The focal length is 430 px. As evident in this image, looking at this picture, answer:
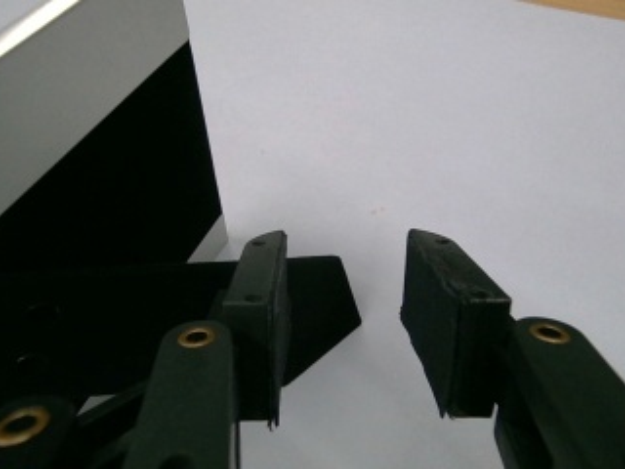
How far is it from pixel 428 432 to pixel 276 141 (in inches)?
7.92

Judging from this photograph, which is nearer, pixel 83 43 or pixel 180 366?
pixel 180 366

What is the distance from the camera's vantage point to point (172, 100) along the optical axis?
0.494 ft

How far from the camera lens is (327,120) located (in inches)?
11.80

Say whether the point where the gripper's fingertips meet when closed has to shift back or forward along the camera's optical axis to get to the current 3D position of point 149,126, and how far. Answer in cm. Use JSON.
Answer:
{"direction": "forward", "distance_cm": 3.2}

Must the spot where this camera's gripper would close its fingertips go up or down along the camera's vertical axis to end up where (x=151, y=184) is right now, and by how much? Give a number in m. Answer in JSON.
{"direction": "up", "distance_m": 0.025}

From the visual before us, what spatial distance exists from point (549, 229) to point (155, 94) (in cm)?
20.4

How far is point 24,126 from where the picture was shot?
10.3cm

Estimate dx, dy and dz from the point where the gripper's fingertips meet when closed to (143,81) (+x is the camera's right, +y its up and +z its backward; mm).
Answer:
(-61, 55, -21)

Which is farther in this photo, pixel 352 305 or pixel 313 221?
pixel 313 221

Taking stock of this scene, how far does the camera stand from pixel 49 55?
0.101 m

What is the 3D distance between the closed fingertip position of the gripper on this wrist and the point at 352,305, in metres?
0.091

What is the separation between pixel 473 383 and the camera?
7.3 cm

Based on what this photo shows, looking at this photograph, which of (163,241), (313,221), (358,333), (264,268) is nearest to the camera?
(264,268)

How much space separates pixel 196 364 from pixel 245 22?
0.398 m

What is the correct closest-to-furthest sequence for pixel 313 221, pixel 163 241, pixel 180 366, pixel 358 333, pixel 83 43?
pixel 180 366 → pixel 83 43 → pixel 163 241 → pixel 358 333 → pixel 313 221

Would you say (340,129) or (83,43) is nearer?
(83,43)

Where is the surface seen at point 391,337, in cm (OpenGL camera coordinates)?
(3.8, -4.9, -20.4)

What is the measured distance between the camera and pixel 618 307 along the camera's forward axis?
0.199 meters

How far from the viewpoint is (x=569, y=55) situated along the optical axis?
31.0cm

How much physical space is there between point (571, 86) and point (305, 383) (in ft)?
0.873

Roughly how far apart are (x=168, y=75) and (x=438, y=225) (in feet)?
0.523

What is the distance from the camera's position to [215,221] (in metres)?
0.218

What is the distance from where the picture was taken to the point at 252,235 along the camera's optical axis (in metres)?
0.248

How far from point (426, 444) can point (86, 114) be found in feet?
0.570

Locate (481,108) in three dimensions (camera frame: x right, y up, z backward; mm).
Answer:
(115, 86, -288)

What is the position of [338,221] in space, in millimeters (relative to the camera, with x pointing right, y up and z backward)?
(15, 7, -247)
